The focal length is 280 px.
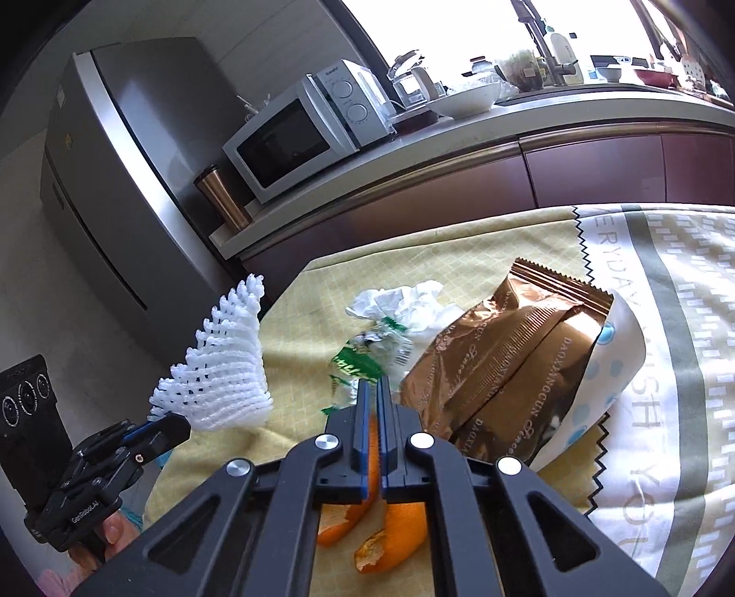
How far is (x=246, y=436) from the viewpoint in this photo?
21.8 cm

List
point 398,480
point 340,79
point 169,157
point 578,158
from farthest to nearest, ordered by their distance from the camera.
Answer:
point 169,157, point 340,79, point 578,158, point 398,480

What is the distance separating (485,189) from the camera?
0.442 metres

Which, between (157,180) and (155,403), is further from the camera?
(157,180)

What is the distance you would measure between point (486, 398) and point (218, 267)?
0.771 m

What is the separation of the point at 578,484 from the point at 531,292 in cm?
9.4

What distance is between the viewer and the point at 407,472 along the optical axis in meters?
0.068

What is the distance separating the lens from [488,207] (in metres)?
0.463

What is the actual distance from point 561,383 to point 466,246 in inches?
7.95

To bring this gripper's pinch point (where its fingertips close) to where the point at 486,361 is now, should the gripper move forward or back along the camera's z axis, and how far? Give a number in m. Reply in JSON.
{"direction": "back", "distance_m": 0.023}

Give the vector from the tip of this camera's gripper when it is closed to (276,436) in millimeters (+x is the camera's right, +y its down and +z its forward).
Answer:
(-76, 58, 74)

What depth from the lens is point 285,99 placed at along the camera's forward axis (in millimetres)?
521

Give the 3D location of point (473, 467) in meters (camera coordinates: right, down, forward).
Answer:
(0.030, 0.043, 0.070)

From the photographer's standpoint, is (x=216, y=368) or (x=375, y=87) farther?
(x=375, y=87)

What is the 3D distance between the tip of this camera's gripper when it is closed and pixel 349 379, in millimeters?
47

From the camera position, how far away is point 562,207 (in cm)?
20.9

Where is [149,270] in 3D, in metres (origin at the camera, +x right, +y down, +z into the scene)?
(-0.688, -0.151, 0.678)

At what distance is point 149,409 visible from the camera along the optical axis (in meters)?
1.102

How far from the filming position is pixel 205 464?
210mm

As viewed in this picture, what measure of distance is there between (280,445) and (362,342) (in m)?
0.103

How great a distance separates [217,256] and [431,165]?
59.6 centimetres

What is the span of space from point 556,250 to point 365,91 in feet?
1.989

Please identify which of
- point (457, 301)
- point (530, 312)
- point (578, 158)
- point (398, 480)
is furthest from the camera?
point (578, 158)

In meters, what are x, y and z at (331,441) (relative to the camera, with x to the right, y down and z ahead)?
(-0.011, 0.036, 0.078)

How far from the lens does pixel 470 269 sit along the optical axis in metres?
0.236

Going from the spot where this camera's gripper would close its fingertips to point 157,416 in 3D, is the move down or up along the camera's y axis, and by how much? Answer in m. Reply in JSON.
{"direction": "down", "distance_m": 0.021}

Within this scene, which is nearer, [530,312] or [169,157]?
[530,312]
